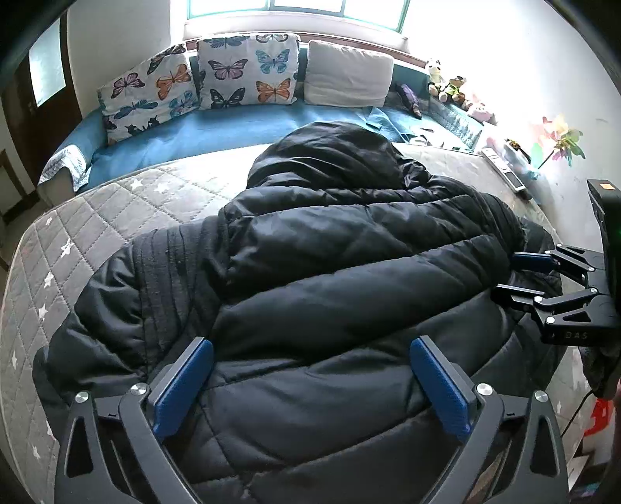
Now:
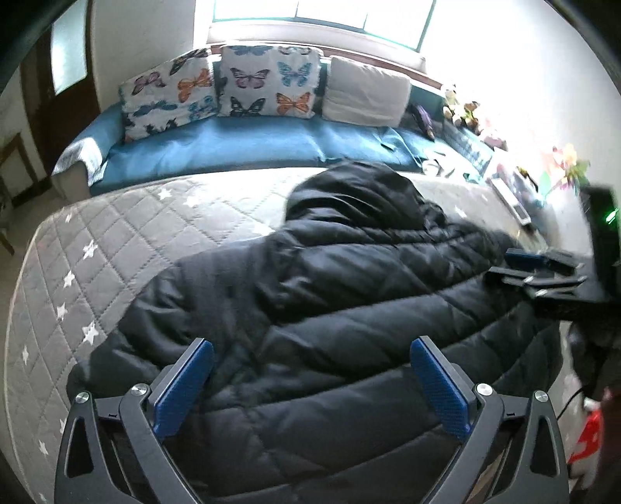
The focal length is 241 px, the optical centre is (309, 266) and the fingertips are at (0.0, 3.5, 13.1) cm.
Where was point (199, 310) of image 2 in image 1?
[149, 288]
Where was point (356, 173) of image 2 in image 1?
[319, 133]
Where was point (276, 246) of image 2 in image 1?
[227, 218]
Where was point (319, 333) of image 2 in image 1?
[268, 308]
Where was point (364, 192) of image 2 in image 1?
[327, 152]
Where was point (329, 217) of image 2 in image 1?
[286, 181]
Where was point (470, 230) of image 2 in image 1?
[458, 191]
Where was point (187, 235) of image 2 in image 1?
[156, 220]
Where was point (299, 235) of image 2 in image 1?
[252, 203]
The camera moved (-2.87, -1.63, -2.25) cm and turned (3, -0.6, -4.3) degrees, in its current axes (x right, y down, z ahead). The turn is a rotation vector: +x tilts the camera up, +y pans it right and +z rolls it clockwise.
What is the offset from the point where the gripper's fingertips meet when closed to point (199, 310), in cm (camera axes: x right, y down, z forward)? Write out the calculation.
Same point in image 1: (149, 288)
Lens distortion: too large to triangulate
Depth by eye ~ 15.2 cm
Right of the camera ~ -7.6 cm
Down from the camera ~ 3.0 cm
From the fingertips = (right, down, depth) - fingertips = (-7.6, 3.0, 15.2) - (0.0, 3.5, 13.1) = (-7.6, -0.5, 2.1) cm
Is that point where the fingertips would close? no
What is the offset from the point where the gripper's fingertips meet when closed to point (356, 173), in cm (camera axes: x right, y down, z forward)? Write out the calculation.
Same point in image 1: (319, 133)
Lens distortion: large, but it mostly cancels out here
With the camera's turn undone = (319, 133) rotated by (-3, 0.6, 4.3) degrees = (330, 150)
Parallax in x = 330 - 356 = -26 px
Pixels from centre = 330 - 309 = 21 px
Depth = (focal length * move right - pixels from centre * move ahead) / parallax = (241 * (-2.87) - 21 * (-2.25)) / (-26) = (-691.67 - (-47.25)) / (-26) = -644.42 / (-26) = 24.8 cm
Right of the camera ~ 5.2 cm
Down from the camera ~ -10.4 cm
From the fingertips = (right, down, depth) - fingertips = (5.2, -10.4, 24.8) - (0.0, 3.5, 13.1) = (5.2, -13.9, 11.7) cm
Is that point where the fingertips would close? no
